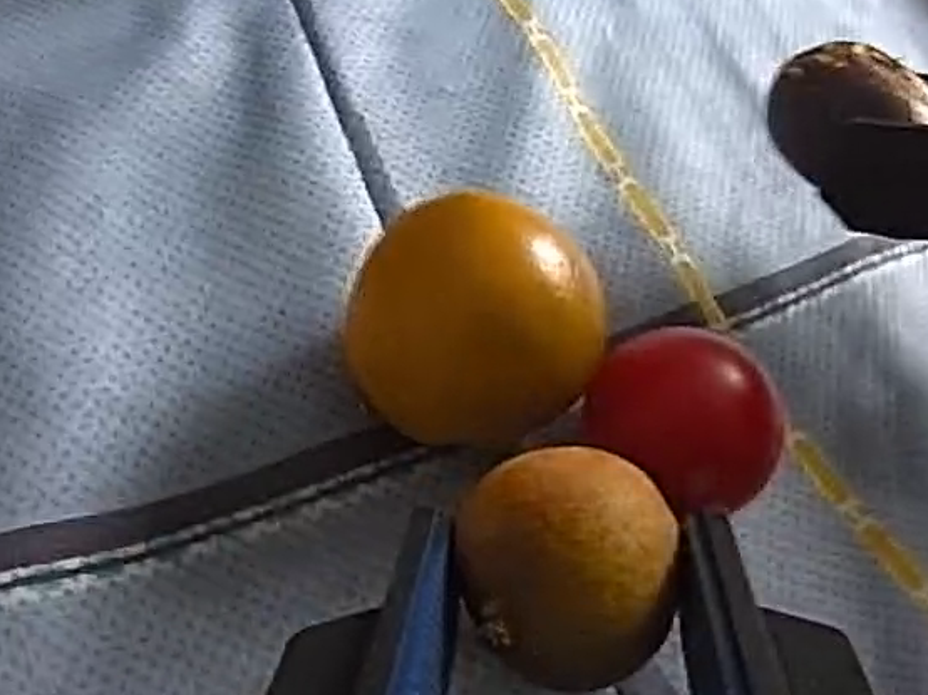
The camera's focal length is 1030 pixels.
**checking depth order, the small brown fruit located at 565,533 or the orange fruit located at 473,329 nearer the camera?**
the small brown fruit

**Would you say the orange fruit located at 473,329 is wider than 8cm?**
nope

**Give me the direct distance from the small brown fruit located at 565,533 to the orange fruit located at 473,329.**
3.5cm

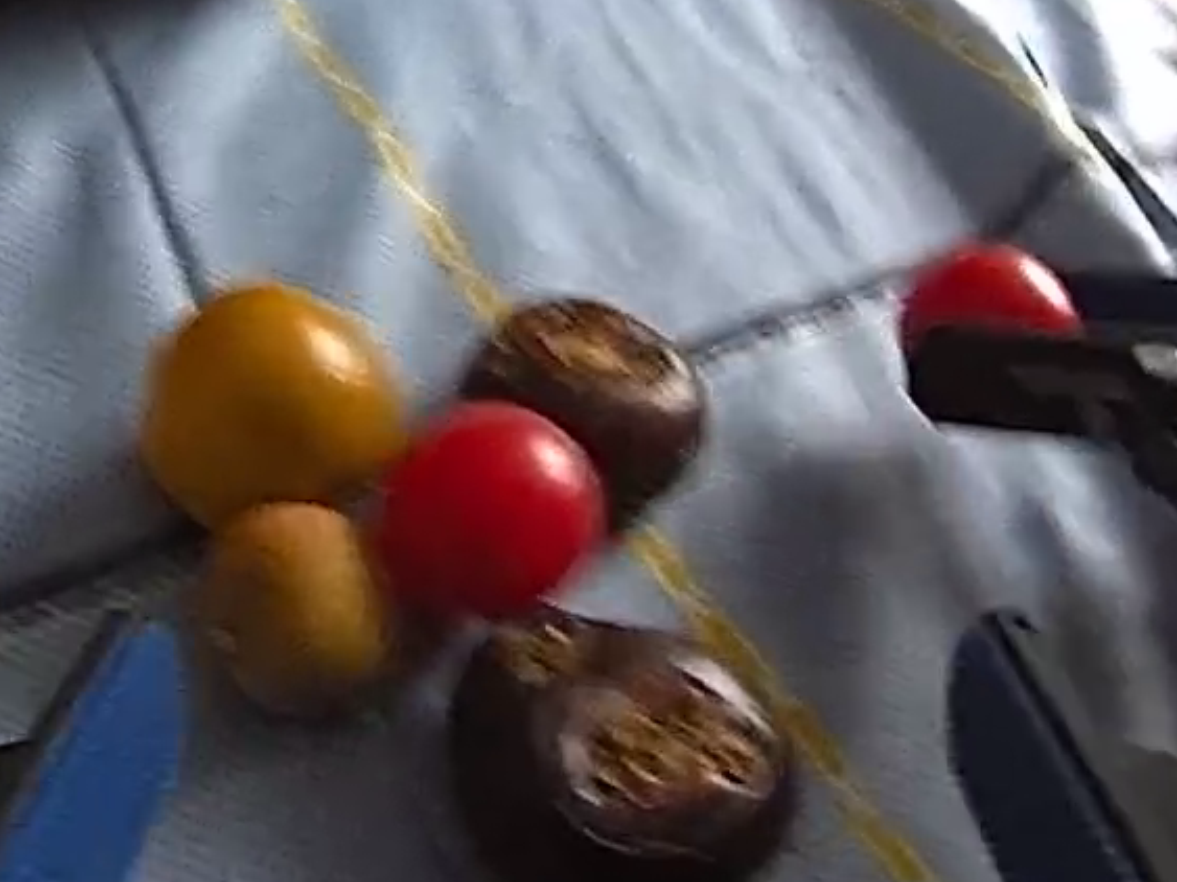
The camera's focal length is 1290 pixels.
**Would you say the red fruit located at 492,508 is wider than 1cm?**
yep

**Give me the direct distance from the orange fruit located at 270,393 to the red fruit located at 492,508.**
3.5cm

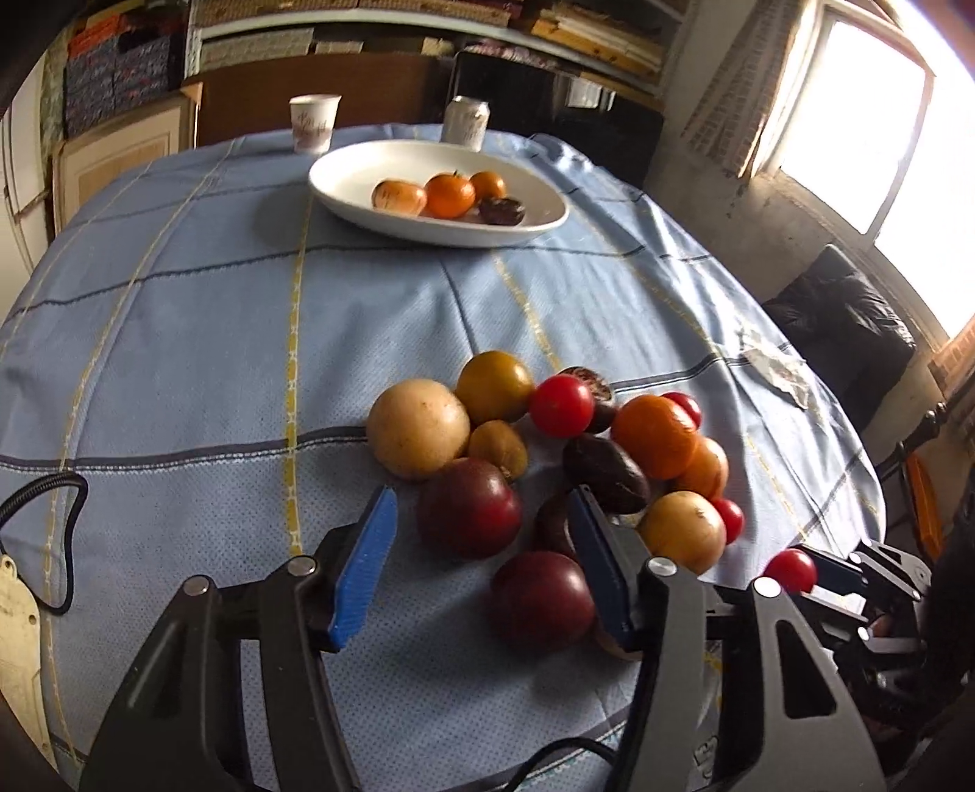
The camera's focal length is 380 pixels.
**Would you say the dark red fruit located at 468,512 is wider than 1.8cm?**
yep

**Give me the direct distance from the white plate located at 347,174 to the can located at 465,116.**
24.3cm

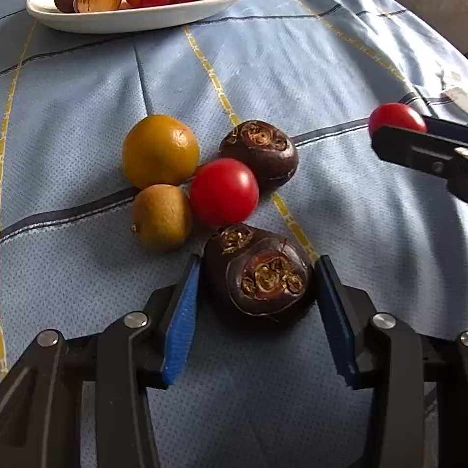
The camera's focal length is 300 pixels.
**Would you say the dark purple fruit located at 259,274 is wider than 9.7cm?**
nope

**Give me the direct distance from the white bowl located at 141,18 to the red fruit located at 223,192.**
16.8cm

